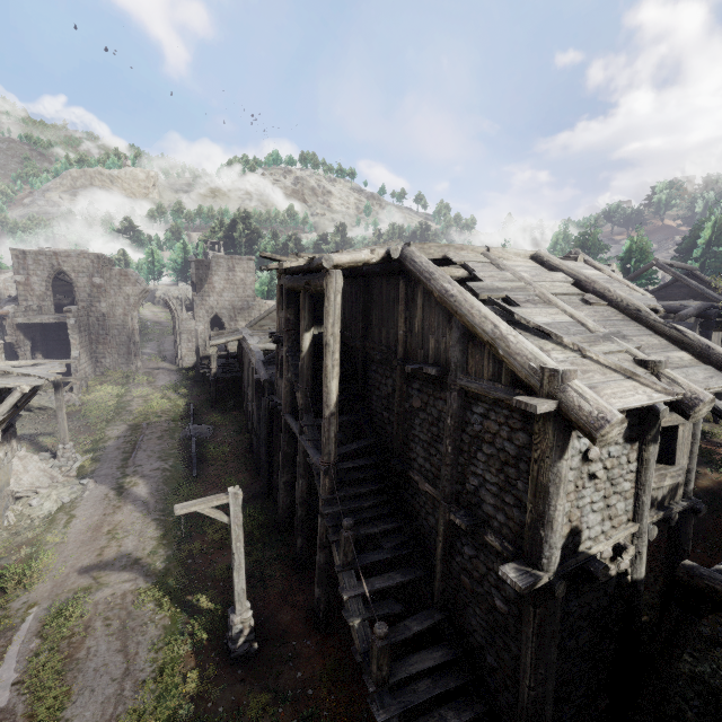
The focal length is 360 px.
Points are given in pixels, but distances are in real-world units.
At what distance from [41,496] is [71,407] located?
1190 centimetres

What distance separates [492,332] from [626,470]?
3668 mm

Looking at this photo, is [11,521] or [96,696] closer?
[96,696]

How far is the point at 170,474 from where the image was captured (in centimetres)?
1836

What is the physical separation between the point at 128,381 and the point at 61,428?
1386 cm

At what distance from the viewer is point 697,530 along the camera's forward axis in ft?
39.0

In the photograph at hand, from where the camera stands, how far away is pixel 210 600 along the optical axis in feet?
37.8

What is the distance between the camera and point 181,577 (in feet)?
40.1

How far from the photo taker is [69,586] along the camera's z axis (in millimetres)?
11758

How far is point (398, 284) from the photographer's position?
10.2 meters

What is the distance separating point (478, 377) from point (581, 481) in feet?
8.34

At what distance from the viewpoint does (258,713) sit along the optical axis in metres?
8.51

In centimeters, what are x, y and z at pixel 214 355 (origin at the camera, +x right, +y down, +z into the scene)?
(-1060, -37, 2620)

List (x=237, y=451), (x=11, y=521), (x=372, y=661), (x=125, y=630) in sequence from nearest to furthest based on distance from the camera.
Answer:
(x=372, y=661) → (x=125, y=630) → (x=11, y=521) → (x=237, y=451)

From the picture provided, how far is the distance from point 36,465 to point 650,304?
81.6 ft

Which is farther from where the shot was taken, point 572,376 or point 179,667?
point 179,667

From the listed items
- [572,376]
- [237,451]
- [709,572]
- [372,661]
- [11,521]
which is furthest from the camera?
[237,451]

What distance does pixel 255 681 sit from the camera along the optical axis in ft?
30.4

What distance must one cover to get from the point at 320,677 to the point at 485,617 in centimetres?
488

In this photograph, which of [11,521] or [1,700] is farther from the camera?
[11,521]

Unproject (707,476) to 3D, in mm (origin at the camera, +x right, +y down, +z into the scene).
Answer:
(13228, 4409, 13766)

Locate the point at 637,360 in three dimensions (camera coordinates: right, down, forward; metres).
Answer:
(5.27, -0.01, 6.88)

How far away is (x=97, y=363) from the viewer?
32.6 metres
